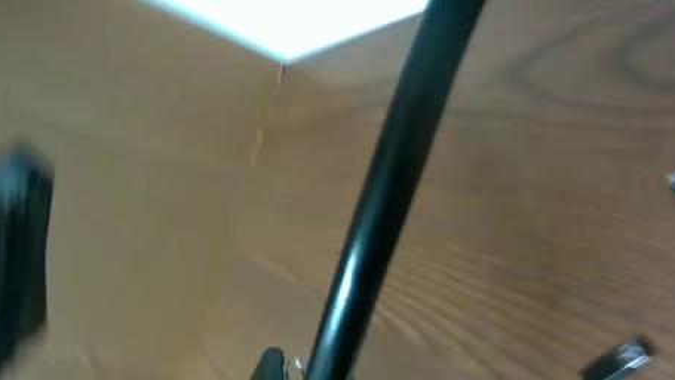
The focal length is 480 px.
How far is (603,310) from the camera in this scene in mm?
320

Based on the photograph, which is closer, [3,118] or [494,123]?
[494,123]

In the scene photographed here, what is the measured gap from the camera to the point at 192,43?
0.791 meters

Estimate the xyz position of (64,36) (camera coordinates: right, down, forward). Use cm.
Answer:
(-40.8, -23.0, 69.1)

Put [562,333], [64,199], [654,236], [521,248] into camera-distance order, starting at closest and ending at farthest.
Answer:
1. [654,236]
2. [562,333]
3. [521,248]
4. [64,199]

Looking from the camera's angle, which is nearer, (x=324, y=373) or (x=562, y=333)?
(x=324, y=373)

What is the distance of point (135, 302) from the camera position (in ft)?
2.561

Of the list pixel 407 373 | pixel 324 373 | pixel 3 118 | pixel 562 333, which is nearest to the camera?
pixel 324 373

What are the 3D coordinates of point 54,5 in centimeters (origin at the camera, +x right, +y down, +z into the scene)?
(-41.6, -27.2, 68.0)

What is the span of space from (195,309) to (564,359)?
65.9 cm

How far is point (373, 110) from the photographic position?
60.7 cm

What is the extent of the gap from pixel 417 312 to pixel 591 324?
15.4 cm

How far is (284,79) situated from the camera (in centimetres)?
88.0

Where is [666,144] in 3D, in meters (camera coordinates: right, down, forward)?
(0.204, -0.028, 0.322)

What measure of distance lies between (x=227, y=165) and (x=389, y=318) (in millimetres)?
479

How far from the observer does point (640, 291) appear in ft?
1.006

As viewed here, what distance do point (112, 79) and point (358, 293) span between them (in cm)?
77.5

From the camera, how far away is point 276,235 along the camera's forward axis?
0.721 meters

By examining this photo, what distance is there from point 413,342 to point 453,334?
0.154 feet

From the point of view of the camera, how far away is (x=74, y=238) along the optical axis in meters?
0.722

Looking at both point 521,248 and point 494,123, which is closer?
point 521,248

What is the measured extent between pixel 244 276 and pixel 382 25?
1.415 ft

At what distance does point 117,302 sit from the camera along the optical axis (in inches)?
30.15
